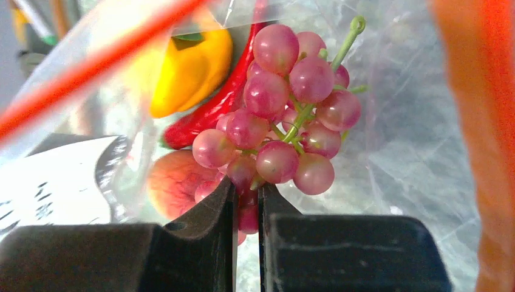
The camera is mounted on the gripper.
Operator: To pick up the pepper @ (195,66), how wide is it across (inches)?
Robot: Just about 1.7 in.
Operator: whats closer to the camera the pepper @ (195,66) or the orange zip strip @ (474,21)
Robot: That would be the orange zip strip.
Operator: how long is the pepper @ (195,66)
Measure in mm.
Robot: Estimated 84 mm.
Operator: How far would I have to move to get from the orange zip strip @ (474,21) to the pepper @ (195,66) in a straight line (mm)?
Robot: I'd say 155 mm.
